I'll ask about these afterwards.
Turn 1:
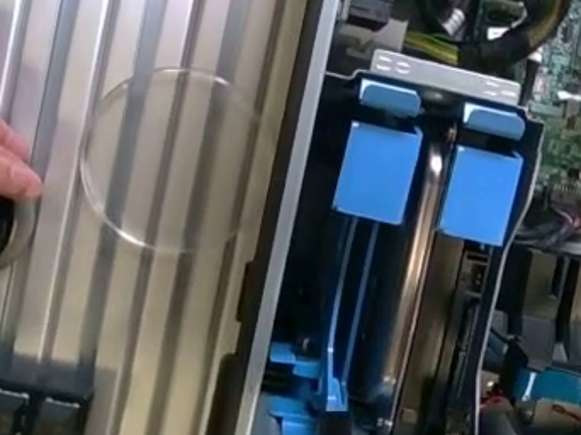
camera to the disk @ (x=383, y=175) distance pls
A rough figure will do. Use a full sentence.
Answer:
In camera coordinates, the disk @ (x=383, y=175) has a depth of 0.19 m.
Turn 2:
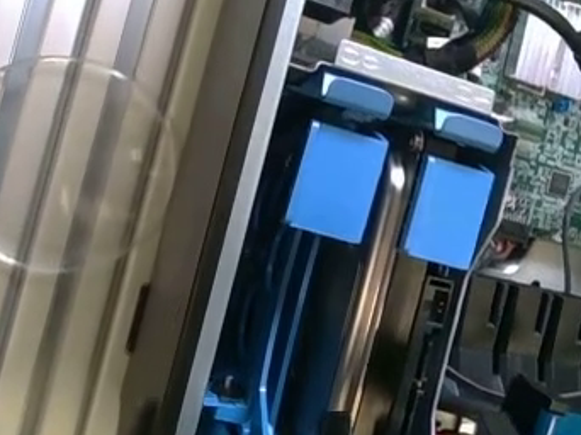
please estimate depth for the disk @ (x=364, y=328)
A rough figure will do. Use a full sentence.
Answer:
Along the camera's viewing axis, the disk @ (x=364, y=328) is 0.18 m out.
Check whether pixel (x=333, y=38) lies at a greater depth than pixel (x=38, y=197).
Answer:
no
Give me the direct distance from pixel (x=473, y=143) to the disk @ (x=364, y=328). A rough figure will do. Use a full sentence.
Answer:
Between pixel (x=473, y=143) and the disk @ (x=364, y=328), the distance is 0.06 m.
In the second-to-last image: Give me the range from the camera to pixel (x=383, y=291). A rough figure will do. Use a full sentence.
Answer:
Along the camera's viewing axis, pixel (x=383, y=291) is 0.21 m out.
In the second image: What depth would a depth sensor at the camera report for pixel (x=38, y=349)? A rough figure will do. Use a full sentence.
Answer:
Pixel (x=38, y=349) appears at a camera distance of 0.31 m.
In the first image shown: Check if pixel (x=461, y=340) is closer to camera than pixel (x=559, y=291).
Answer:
yes
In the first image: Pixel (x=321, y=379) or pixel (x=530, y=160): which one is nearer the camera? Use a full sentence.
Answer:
Weighing pixel (x=321, y=379) against pixel (x=530, y=160) for camera distance, the nearer is pixel (x=530, y=160).
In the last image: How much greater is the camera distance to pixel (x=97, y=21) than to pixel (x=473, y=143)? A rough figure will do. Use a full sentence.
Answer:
Depth-wise, pixel (x=97, y=21) exceeds pixel (x=473, y=143) by 0.14 m.
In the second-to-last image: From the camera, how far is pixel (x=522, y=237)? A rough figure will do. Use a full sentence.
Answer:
Along the camera's viewing axis, pixel (x=522, y=237) is 0.32 m out.
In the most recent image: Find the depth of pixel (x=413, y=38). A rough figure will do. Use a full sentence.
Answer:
The depth of pixel (x=413, y=38) is 0.30 m.
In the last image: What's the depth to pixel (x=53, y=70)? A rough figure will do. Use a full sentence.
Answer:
Measured from the camera, pixel (x=53, y=70) is 0.30 m away.
